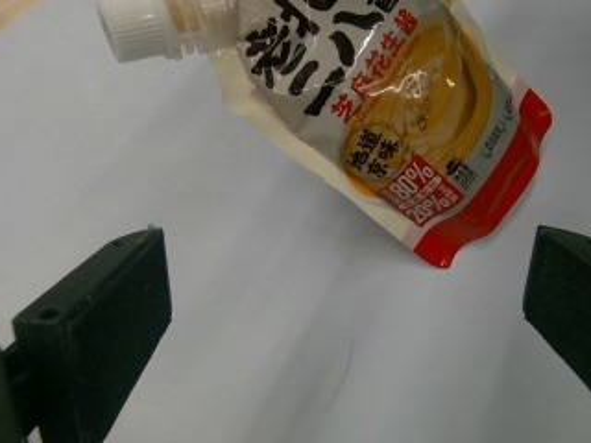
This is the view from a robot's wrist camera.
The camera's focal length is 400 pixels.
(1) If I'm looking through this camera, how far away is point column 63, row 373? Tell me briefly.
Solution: 6 cm, roughly.
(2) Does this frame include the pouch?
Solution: Yep
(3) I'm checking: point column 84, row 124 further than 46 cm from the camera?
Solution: Nope
